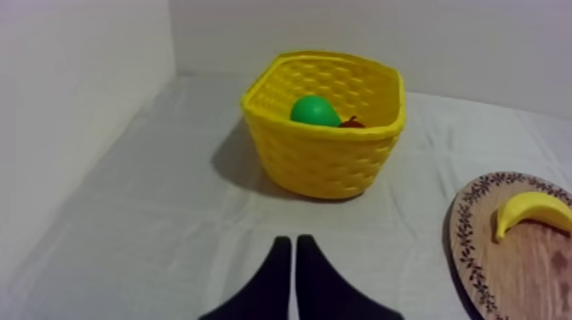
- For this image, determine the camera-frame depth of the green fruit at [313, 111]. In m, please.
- Approx. 0.427 m.
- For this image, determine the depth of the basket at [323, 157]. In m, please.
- Approx. 0.340 m.
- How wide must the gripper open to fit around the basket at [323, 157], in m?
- Approx. 0.170 m.
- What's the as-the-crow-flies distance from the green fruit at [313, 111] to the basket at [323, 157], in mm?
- Approx. 107 mm.
